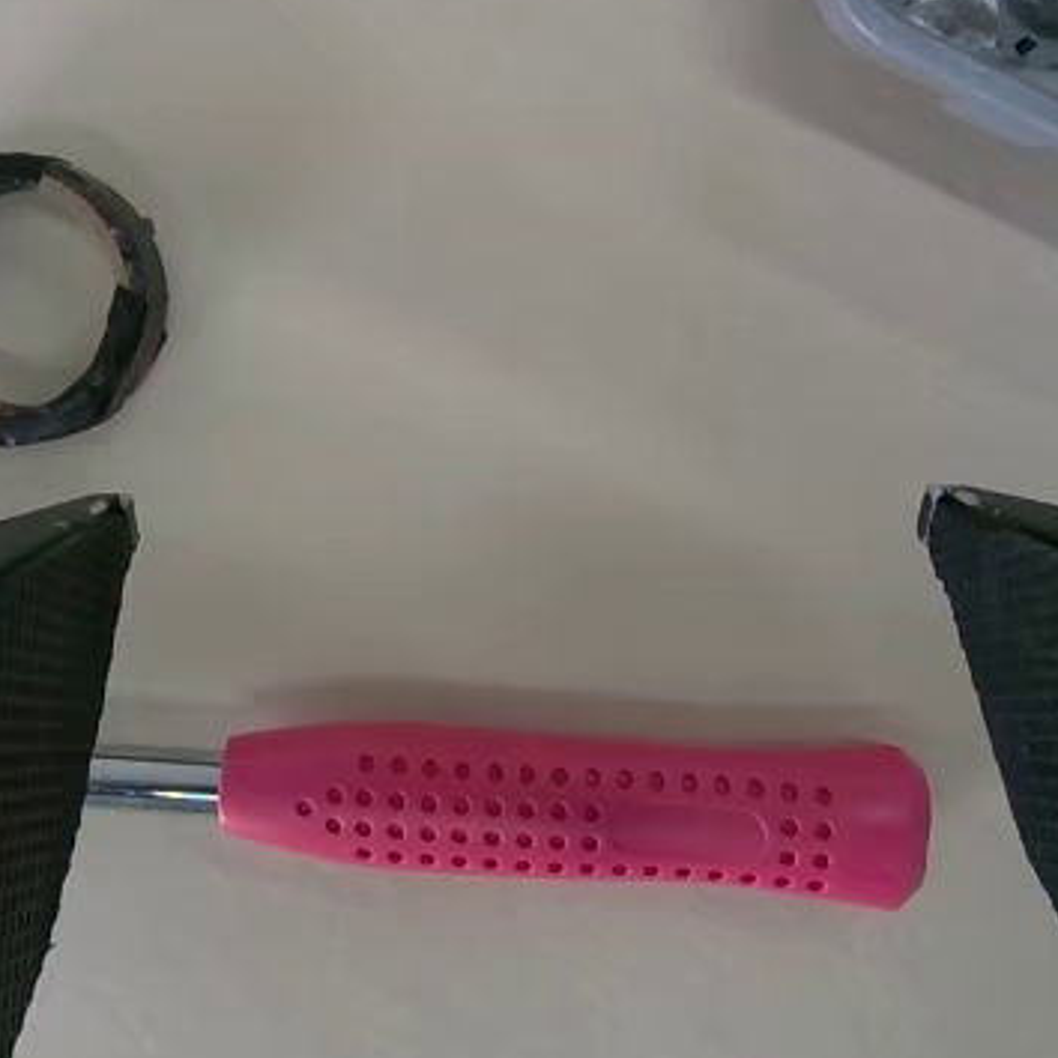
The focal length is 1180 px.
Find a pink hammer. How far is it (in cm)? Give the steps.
Pixel: (569, 817)
Opposite edges: (553, 879), (564, 736)
Apparent size = sqrt((564 - 553)^2 + (879 - 736)^2) = 143 px
Actual size ≈ 2.2 cm
Distance = focal length * actual size / apparent size = 1180 * 2.2 / 143 = 18.2 cm
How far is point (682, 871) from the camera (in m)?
0.175
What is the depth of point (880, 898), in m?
0.170
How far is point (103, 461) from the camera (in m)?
0.186
